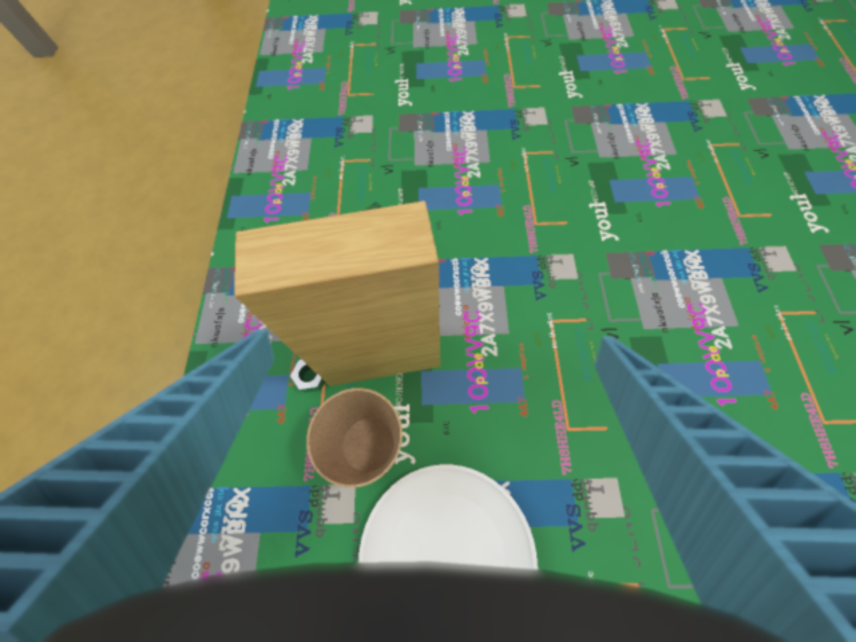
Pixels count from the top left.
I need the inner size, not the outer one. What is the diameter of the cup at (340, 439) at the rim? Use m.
0.08 meters
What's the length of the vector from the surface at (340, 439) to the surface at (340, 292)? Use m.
0.20 meters
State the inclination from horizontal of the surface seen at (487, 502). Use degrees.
23°
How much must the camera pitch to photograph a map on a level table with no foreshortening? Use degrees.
23°
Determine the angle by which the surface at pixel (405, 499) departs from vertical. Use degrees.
66°
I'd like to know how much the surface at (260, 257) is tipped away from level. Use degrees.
0°
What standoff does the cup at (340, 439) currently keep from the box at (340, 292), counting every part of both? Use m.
0.03 meters
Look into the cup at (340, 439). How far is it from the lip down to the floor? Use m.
0.07 meters
